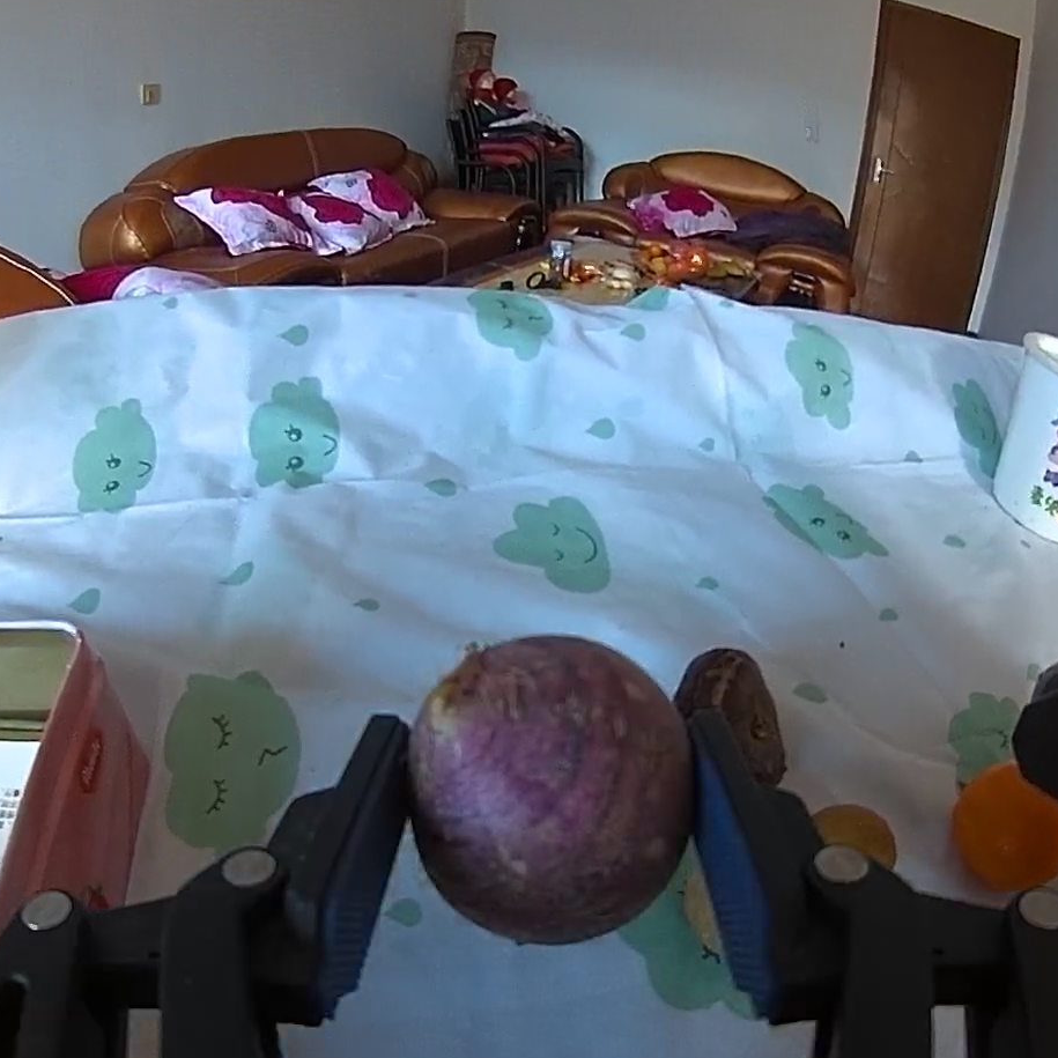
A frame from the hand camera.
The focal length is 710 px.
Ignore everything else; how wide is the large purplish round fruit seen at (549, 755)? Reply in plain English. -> I'd put it at 4 centimeters.
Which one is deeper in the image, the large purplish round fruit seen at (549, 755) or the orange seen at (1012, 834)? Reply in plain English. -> That would be the orange.
